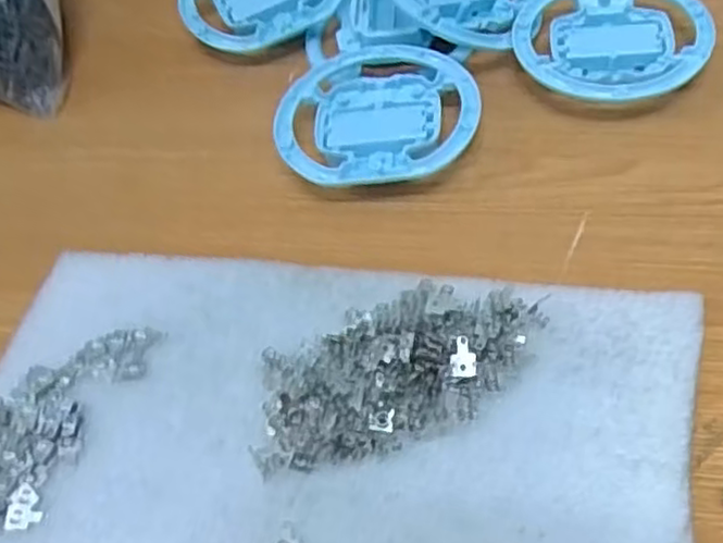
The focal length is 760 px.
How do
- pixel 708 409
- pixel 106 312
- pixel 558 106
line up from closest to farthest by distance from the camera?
pixel 708 409 → pixel 106 312 → pixel 558 106

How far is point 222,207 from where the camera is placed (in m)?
0.415

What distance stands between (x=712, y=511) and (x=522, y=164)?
0.657 feet

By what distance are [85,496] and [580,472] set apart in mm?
198

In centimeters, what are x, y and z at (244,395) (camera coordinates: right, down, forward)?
(-4.9, 5.3, 33.0)

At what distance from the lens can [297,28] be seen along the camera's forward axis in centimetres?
48.1

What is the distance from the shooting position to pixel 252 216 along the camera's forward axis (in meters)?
0.408

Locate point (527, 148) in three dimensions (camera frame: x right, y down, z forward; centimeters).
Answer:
(8.9, -6.5, 40.4)

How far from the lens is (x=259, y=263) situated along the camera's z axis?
37.4 cm

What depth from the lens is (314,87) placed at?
43.4 centimetres

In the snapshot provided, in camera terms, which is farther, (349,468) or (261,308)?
(261,308)

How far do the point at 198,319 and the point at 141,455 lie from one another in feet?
0.225

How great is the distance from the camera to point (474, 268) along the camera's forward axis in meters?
0.357

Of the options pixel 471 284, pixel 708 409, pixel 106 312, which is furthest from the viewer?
pixel 106 312

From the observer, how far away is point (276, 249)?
390mm

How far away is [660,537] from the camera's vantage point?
257 millimetres

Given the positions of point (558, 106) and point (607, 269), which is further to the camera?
point (558, 106)

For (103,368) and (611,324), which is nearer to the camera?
(611,324)

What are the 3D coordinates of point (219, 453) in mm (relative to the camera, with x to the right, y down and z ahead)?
(-58, 75, 317)

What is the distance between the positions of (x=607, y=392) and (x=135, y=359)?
0.207 m

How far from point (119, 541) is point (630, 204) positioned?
27.3 cm

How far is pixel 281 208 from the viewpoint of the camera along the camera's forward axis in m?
0.409

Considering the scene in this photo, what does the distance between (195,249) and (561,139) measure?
0.651ft
